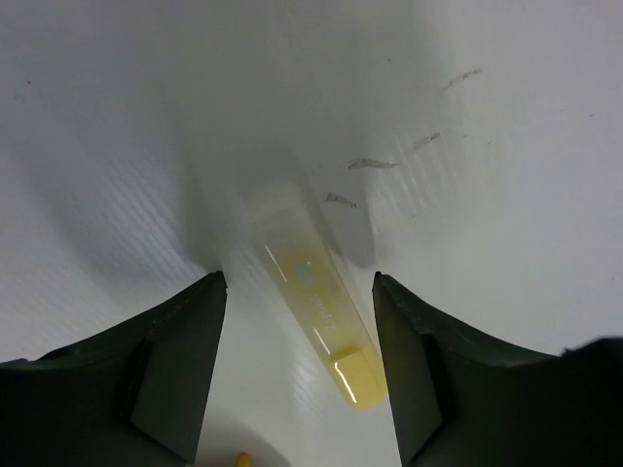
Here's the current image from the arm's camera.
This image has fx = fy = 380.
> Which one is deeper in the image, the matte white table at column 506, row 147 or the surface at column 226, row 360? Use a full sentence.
Comparing the surface at column 226, row 360 with the matte white table at column 506, row 147, the object at greater depth is the surface at column 226, row 360.
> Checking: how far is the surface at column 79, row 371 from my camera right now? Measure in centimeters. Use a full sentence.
Measured from the camera, the surface at column 79, row 371 is 5.6 cm away.
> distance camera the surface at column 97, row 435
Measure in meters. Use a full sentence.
The distance from the camera to the surface at column 97, row 435 is 0.064 m.
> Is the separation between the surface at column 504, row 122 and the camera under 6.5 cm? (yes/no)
No
